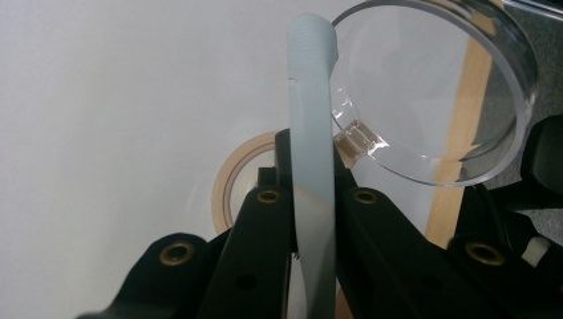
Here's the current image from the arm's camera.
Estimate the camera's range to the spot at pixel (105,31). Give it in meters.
0.263 meters
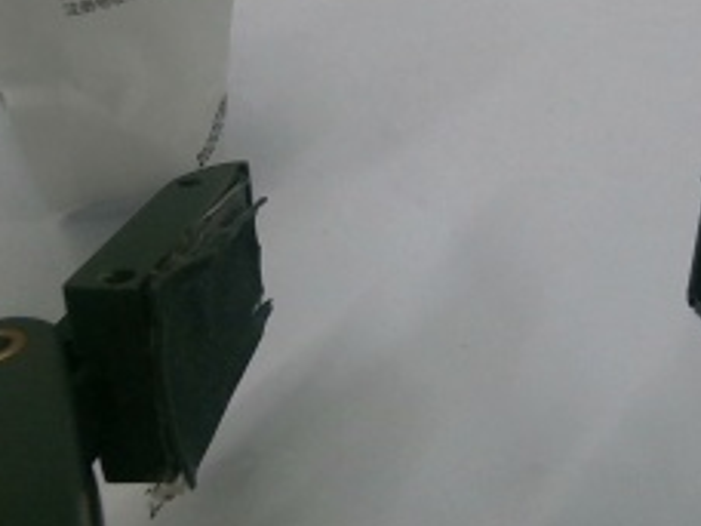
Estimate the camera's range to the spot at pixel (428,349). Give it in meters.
0.140 meters
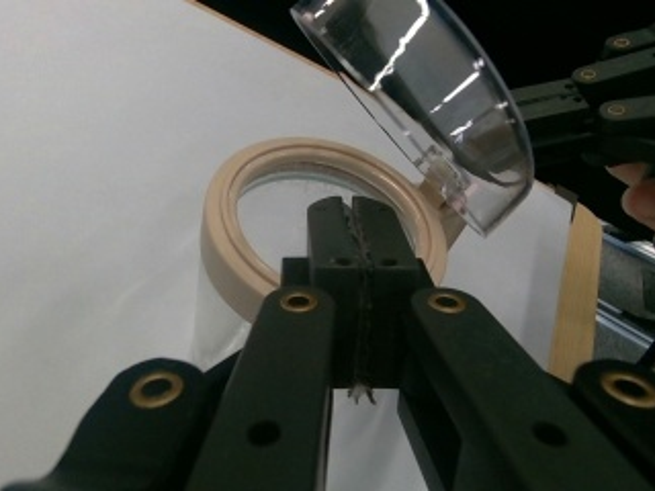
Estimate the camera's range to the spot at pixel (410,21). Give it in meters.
0.092 meters
